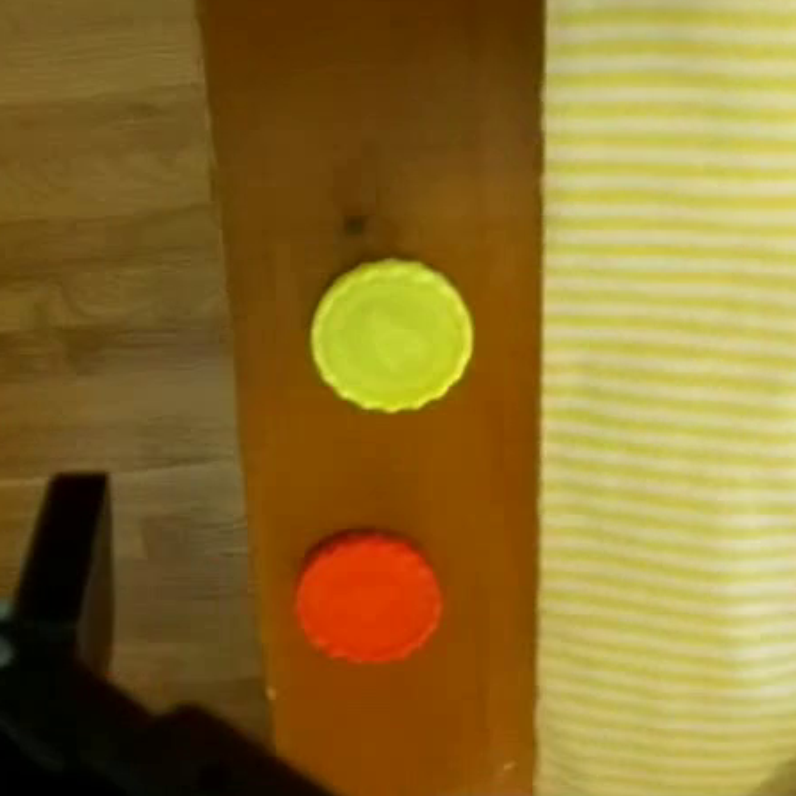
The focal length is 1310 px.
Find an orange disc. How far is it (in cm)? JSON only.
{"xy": [369, 599], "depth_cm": 29.2}
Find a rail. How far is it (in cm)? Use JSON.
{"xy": [369, 24], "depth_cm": 24.0}
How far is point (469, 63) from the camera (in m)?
0.24
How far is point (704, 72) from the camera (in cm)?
34.1
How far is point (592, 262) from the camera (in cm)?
36.7
